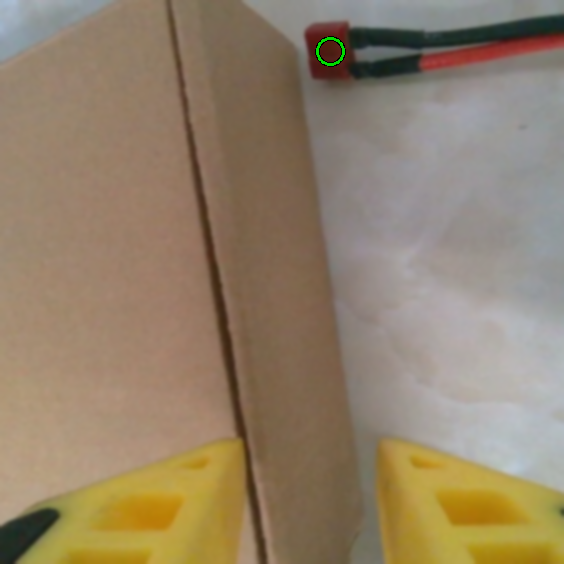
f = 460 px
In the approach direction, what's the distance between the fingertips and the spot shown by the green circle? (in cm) Approx. 6.7 cm.
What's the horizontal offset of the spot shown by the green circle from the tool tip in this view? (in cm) Estimate: 0.6 cm right.
